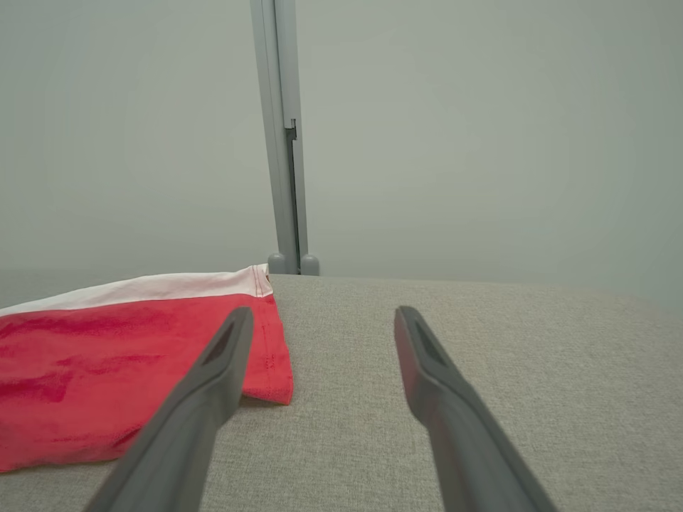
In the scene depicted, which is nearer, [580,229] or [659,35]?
[659,35]

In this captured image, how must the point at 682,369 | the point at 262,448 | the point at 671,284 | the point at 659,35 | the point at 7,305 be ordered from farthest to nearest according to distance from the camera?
the point at 671,284
the point at 659,35
the point at 7,305
the point at 682,369
the point at 262,448

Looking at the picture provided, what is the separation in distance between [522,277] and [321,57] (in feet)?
1.810

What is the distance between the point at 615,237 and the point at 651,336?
1.398ft

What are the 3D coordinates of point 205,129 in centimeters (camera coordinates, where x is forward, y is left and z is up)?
(65.4, 25.3, 23.4)

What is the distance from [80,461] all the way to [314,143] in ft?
1.886

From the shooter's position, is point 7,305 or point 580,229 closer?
point 7,305

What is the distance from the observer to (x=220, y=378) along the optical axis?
0.242 feet

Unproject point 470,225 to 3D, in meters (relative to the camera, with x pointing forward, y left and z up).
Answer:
(0.689, -0.241, 0.055)

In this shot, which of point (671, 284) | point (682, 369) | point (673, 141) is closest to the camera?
point (682, 369)

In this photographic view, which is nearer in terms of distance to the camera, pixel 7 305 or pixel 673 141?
pixel 7 305

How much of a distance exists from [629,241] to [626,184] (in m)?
0.113

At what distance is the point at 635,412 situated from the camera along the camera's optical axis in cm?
23.9

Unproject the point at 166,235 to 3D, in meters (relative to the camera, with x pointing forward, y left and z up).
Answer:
(0.760, 0.389, 0.045)

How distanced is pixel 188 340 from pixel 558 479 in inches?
10.50

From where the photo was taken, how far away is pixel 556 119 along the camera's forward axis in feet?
1.953

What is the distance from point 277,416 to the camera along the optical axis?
0.225 meters

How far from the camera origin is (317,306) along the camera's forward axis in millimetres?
352

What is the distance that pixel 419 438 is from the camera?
0.703ft

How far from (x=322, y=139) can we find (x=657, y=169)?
1.840 ft

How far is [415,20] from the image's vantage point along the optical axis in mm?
556

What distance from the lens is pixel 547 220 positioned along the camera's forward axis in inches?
26.38

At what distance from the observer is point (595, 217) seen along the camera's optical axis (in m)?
0.659
